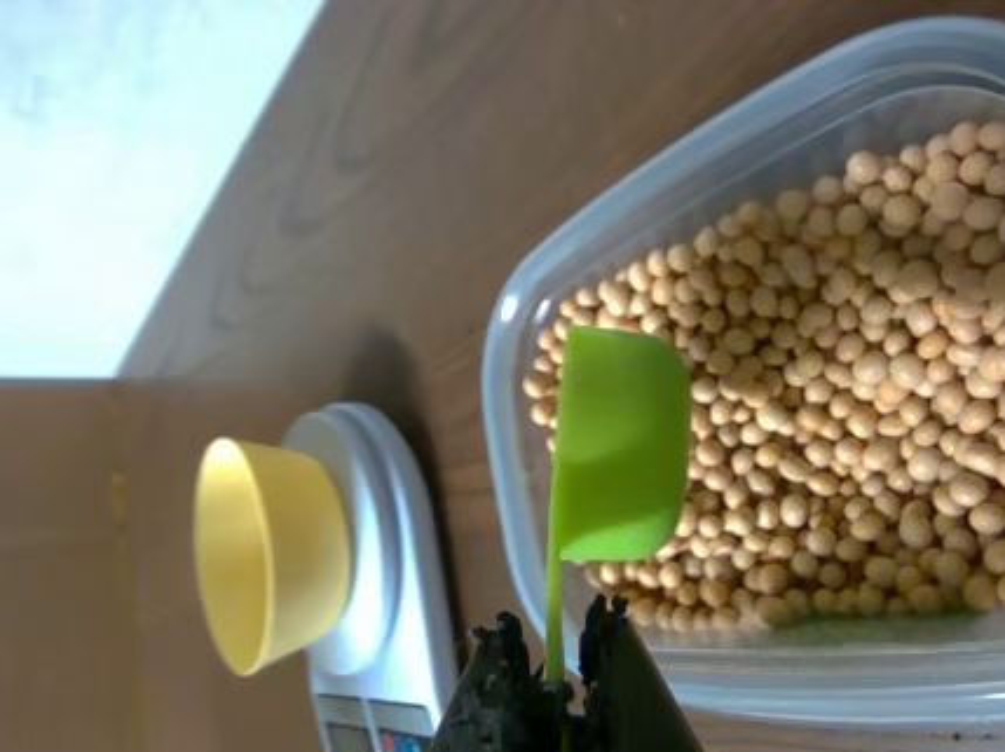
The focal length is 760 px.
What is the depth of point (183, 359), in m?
0.78
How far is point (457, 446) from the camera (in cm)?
37.1
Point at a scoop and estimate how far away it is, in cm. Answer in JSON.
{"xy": [624, 383], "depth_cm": 12.2}
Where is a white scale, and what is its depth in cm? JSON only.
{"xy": [385, 659], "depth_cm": 38.5}
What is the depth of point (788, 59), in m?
0.23
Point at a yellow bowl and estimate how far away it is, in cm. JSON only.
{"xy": [270, 516], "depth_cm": 34.5}
